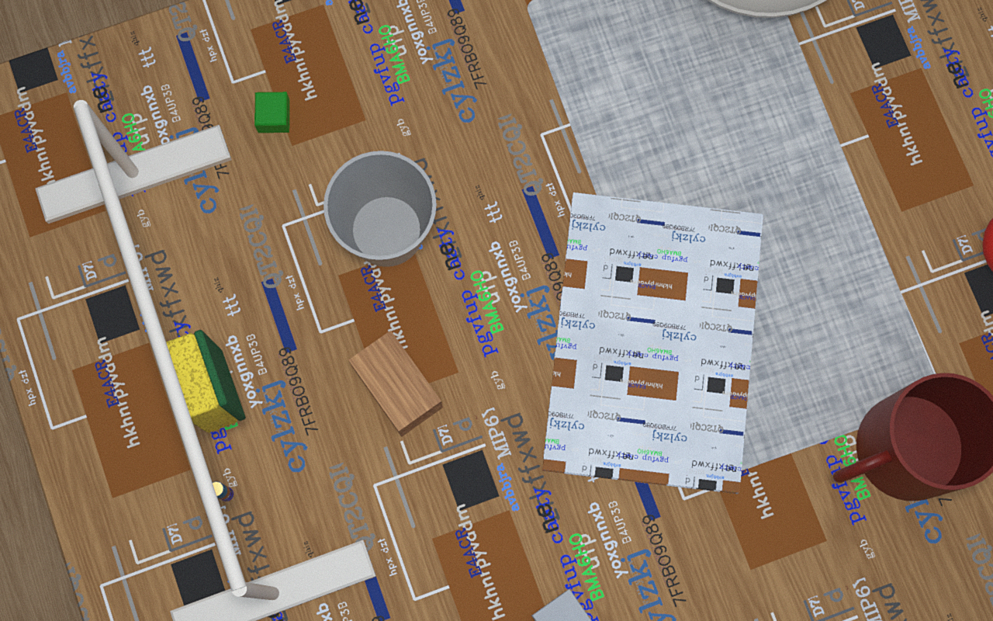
the sponge near <205, 381> distance from the block near <396, 383> - 0.6 ft
camera-to-block near <396, 383> distance - 4.0 ft
estimated depth of the book near <654, 343> - 4.1 ft
